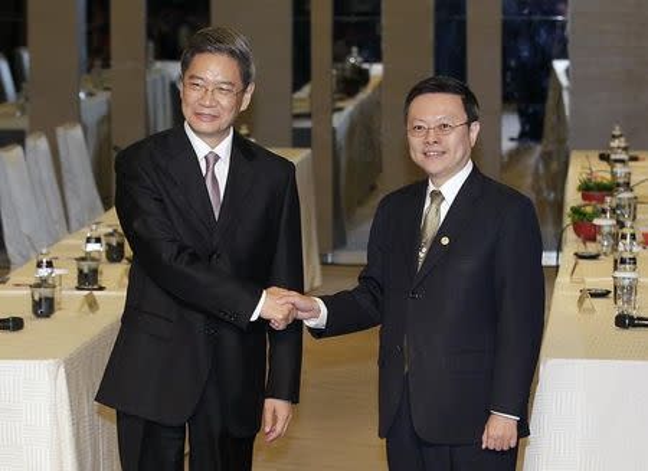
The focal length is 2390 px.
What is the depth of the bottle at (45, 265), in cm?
822.7
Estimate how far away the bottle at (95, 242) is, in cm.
947.4
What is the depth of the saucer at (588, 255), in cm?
981.7
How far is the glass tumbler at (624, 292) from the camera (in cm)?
795.0
